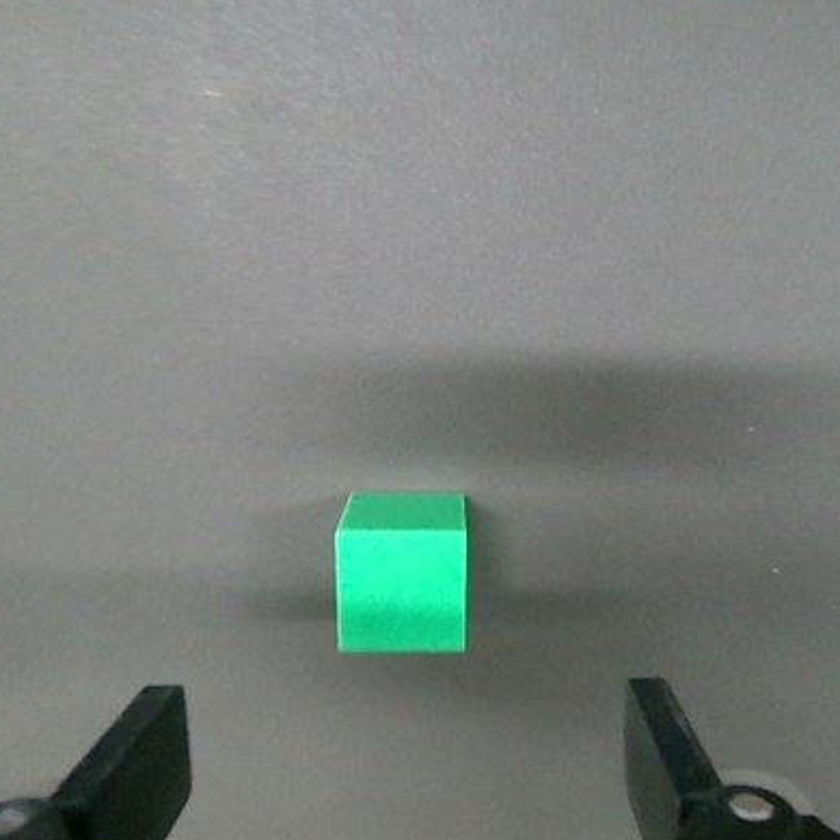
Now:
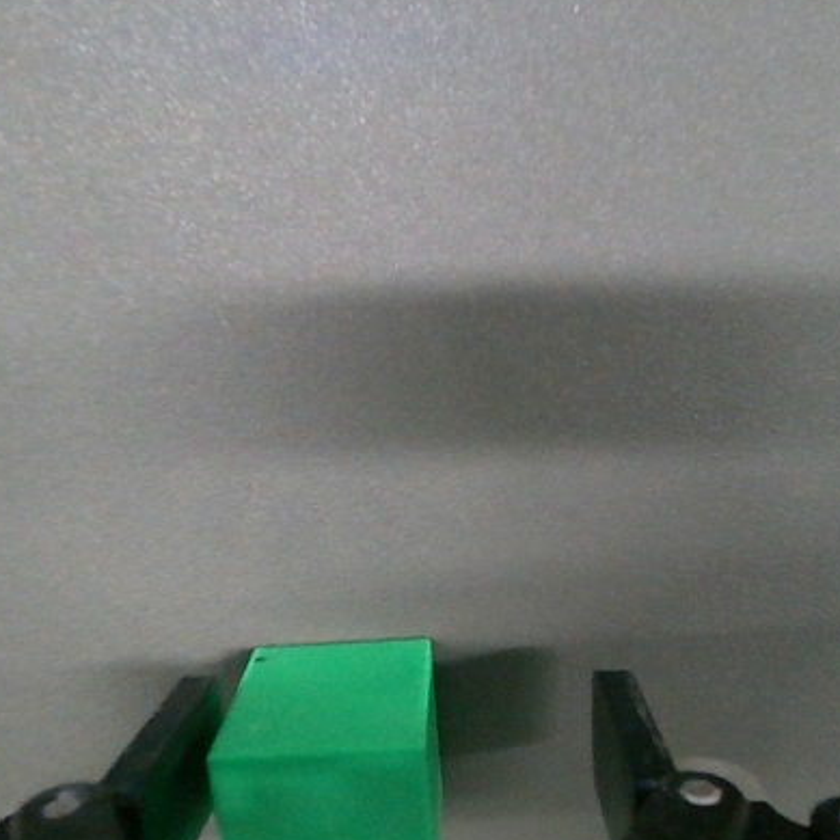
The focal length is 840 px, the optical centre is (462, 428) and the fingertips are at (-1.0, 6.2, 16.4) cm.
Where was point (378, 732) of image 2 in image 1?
[433, 525]
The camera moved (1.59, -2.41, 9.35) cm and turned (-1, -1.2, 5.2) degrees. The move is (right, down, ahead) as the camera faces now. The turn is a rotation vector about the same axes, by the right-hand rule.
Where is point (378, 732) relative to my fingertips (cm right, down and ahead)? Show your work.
Same point in image 1: (433, 525)
Lens distortion: small
With the camera's turn undone = (433, 525) rotated by (1, 1.2, -5.2) degrees = (459, 512)
Disparity in y = 512 - 732 = -220 px
Pixels from centre = 512 - 428 = 84 px
Depth = (focal length · move down - pixels from centre · move ahead) / disparity = (840 · (-2.41) - 84 · 9.35) / (-220) = (-2024.4 - 785.4) / (-220) = -2809.8 / (-220) = 12.8 cm
Right of the camera = (x - centre x) · depth / focal length = (378 - 462) · 12.8 / 840 = -1.3 cm
Down from the camera = (y - centre y) · depth / focal length = (732 - 428) · 12.8 / 840 = 4.6 cm
From the fingertips = (right, down, depth) - fingertips = (-1.3, 4.6, 12.8) - (-1.0, 6.2, 16.4) = (-0.3, -1.6, -3.6) cm
Between the fingers? no
